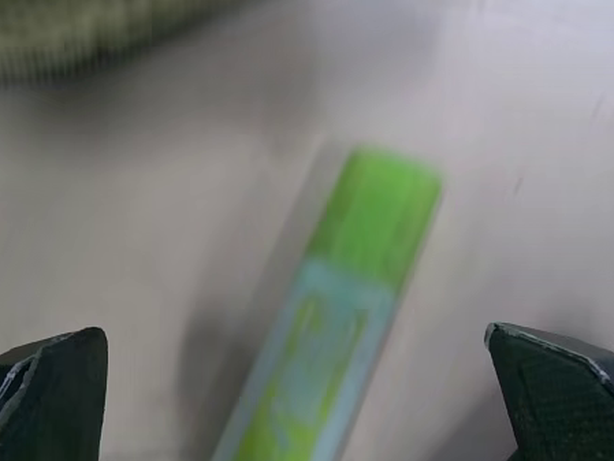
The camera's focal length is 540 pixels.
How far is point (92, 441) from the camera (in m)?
0.089
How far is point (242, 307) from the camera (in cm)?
13.0
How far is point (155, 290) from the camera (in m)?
0.135
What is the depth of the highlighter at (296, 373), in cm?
11.6
